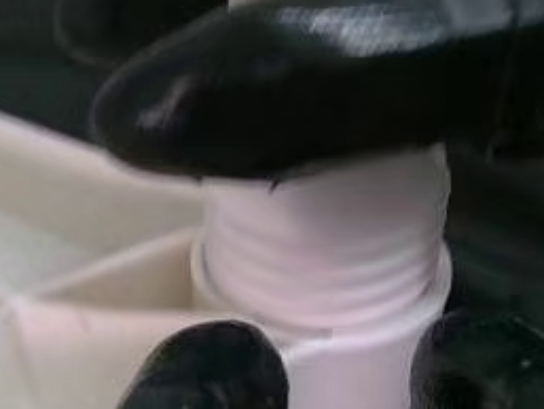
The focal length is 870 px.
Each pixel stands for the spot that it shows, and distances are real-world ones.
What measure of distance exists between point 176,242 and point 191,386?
104 millimetres

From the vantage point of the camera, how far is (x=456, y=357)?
0.284ft

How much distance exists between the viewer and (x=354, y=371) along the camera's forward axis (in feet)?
0.527

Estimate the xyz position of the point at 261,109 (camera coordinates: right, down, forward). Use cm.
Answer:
(-0.1, -1.2, 11.7)

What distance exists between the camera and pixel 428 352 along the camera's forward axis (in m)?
0.095

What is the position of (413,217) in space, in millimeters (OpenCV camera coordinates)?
(25, 3, 156)

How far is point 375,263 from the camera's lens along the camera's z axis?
158mm

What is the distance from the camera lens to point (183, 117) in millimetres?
117

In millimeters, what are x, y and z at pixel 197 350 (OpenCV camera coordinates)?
(-8, 15, 89)

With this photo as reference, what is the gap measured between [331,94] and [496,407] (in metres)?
0.056

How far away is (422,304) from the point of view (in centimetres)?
16.6

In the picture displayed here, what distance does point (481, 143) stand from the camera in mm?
135

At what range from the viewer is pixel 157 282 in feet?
0.588

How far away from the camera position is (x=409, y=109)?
0.406 ft
